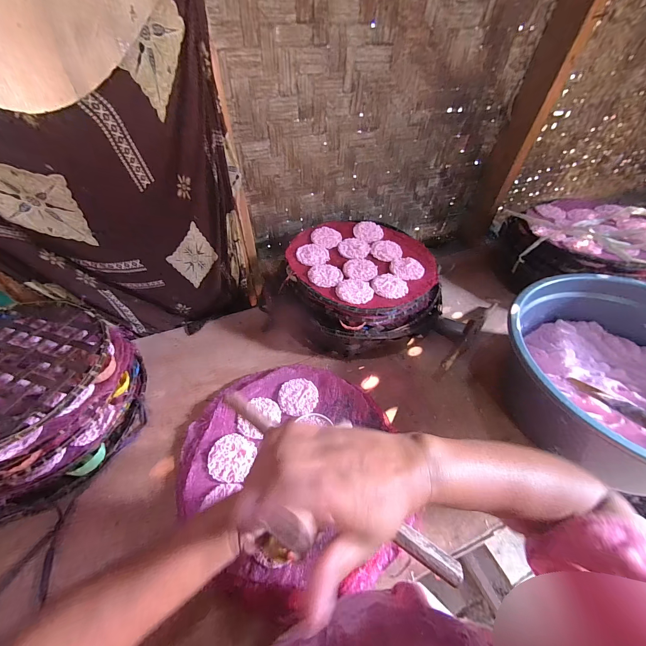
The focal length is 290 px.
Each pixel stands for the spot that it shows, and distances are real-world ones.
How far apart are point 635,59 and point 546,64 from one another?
0.418 m

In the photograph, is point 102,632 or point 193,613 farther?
point 193,613

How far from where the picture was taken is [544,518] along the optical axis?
26.1 cm

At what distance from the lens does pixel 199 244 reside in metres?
0.651

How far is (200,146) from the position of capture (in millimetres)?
528

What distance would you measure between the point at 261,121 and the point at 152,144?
263 millimetres

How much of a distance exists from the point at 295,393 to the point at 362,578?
0.307 meters

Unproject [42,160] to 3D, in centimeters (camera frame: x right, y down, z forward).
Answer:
(-44.2, -25.6, 45.6)

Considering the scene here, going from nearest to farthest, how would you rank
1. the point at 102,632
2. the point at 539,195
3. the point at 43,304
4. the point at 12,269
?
the point at 102,632 < the point at 12,269 < the point at 43,304 < the point at 539,195

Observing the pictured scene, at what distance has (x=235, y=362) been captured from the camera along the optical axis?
69.0 centimetres

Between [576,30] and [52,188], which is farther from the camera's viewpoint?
[576,30]

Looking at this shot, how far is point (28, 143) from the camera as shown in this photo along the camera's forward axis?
1.426 feet

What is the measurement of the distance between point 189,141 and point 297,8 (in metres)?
0.328

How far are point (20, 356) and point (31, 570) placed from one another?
0.350 m

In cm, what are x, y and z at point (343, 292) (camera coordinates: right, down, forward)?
(4.4, -6.6, 63.3)

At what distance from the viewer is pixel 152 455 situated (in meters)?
0.534

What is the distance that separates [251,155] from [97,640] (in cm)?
80.0

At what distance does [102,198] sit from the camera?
52.4cm

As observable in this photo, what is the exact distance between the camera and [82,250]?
1.826 ft

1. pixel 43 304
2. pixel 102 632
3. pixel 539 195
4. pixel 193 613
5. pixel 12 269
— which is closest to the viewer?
pixel 102 632

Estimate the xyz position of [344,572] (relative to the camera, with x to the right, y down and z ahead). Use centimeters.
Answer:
(1.3, 14.7, 17.1)

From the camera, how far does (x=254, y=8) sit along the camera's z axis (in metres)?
0.525

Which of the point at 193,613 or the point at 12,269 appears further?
the point at 12,269
